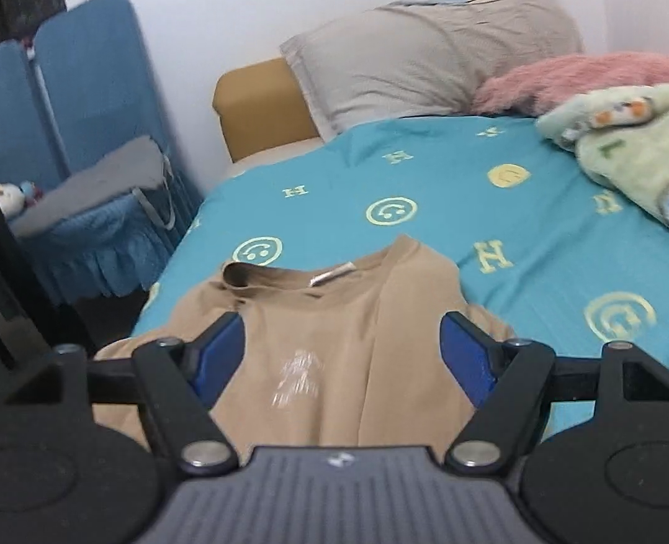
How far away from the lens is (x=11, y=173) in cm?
122.0

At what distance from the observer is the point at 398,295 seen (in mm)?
438

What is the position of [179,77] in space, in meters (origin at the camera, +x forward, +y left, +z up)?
(1.156, 0.438, 0.532)

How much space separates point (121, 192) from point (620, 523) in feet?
3.542

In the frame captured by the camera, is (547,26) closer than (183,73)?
Yes

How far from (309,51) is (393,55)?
0.193m

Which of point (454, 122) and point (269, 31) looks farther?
point (269, 31)

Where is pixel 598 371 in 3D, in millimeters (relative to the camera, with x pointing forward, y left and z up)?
(83, -54, -22)

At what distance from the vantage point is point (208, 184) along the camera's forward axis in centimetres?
133.3

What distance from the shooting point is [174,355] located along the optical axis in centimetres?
9.8

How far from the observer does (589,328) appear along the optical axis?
0.406 m

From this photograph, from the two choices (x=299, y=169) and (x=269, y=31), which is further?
(x=269, y=31)

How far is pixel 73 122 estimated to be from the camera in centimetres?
117.2

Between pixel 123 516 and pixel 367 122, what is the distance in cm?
92.7

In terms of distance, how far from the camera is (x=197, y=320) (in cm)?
52.4

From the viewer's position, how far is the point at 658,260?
1.428 ft

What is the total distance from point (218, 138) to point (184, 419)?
4.197 ft
